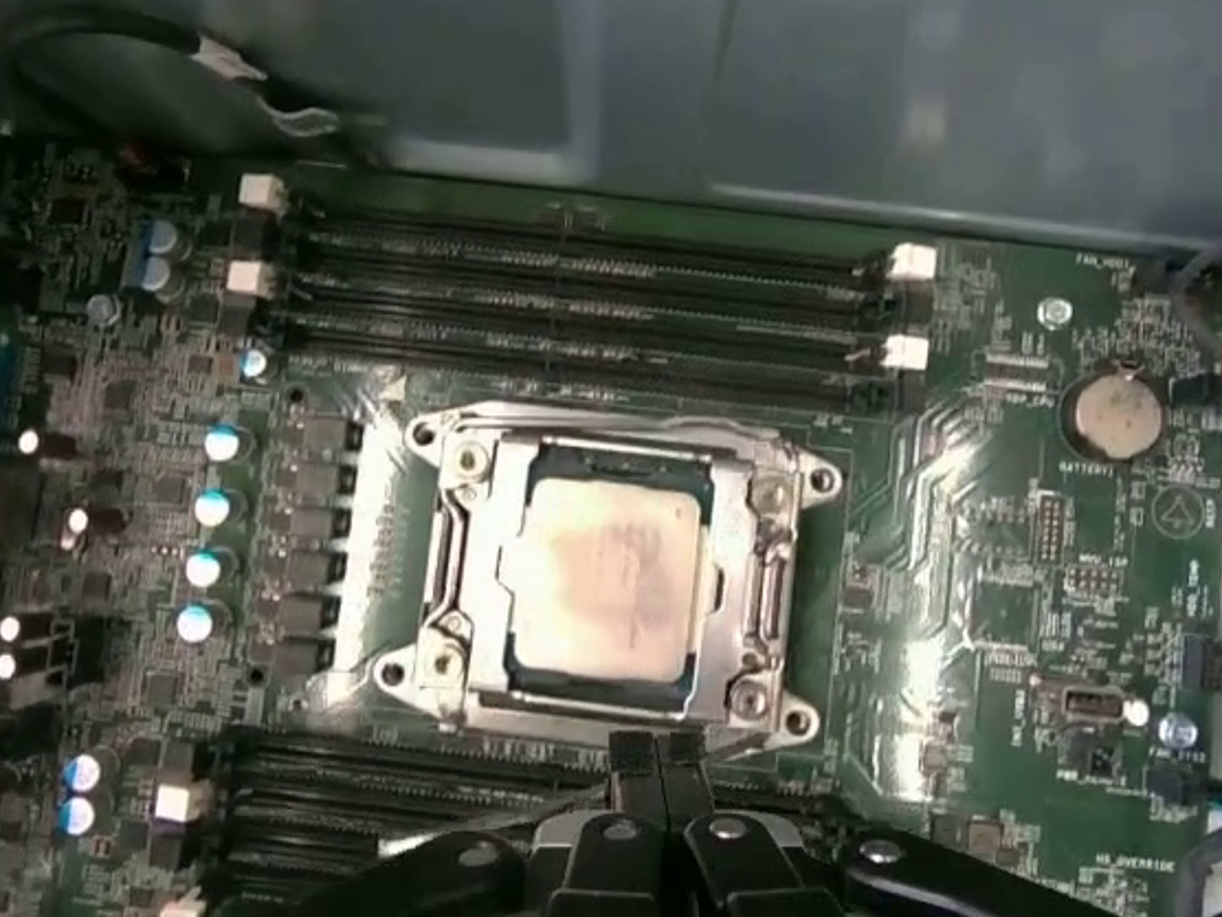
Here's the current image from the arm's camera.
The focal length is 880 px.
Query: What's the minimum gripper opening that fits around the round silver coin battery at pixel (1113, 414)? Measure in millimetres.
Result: 21 millimetres
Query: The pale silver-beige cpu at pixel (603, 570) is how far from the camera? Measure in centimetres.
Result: 19.5 centimetres
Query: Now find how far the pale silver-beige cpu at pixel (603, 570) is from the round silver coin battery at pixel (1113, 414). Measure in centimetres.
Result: 12.3 centimetres
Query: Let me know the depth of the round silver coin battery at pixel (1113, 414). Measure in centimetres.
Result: 19.9 centimetres
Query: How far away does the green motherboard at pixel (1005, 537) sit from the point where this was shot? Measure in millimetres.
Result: 203 millimetres
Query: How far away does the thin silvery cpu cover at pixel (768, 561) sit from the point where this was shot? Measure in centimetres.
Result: 19.7 centimetres
